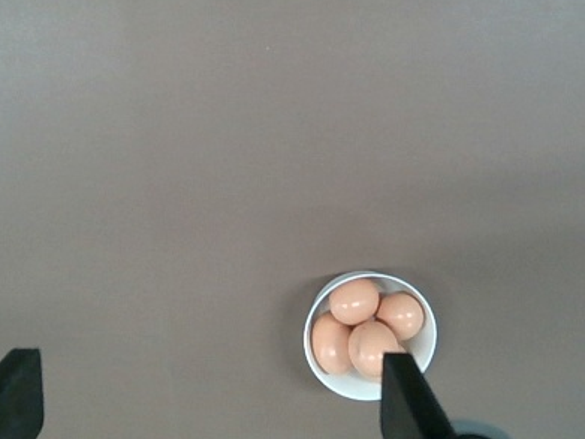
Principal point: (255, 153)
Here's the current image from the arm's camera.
what's the x/y/z offset of the orange-brown egg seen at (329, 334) from the fingertips in centimetres? camera axes: x forward, y right, z down [34.8, 7.7, 10.0]
